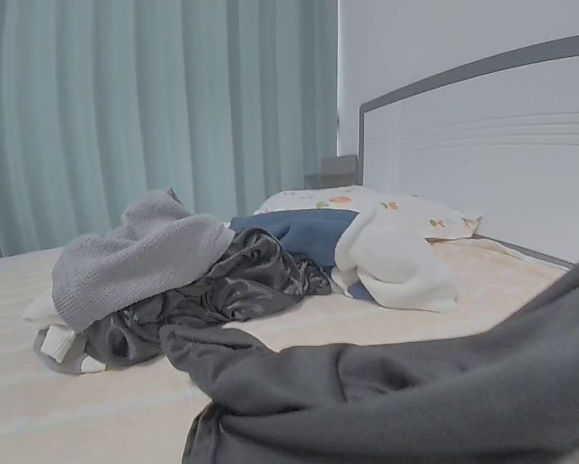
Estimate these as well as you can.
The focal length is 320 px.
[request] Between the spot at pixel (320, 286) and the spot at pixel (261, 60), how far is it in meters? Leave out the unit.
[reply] 1.421
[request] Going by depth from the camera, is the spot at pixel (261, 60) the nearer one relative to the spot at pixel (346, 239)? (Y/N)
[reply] N.
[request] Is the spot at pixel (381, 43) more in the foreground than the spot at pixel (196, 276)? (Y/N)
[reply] N.
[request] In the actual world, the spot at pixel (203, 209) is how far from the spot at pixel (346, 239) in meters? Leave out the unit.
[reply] 1.260
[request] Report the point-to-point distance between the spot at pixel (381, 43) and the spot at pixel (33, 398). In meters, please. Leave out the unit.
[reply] 1.388
